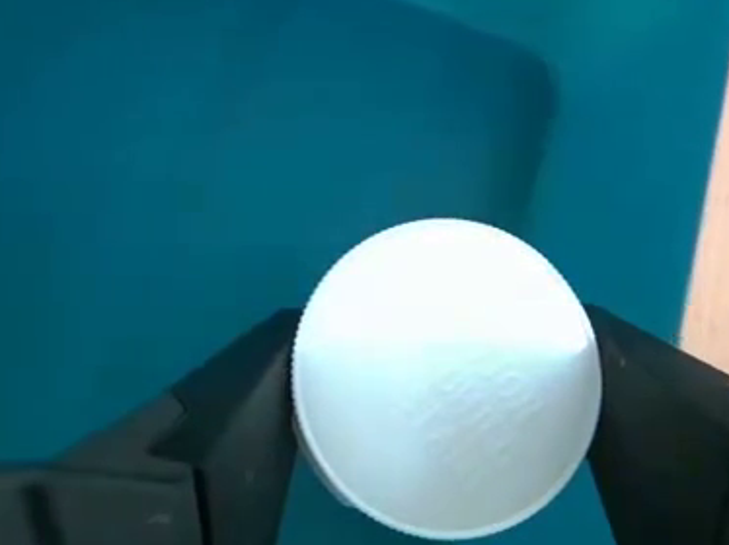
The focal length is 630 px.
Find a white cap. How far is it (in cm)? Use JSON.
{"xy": [449, 382], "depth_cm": 8.8}
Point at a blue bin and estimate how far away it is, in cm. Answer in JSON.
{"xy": [115, 82], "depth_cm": 17.5}
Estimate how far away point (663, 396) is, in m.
0.073
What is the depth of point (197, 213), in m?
0.169
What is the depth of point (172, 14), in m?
0.182
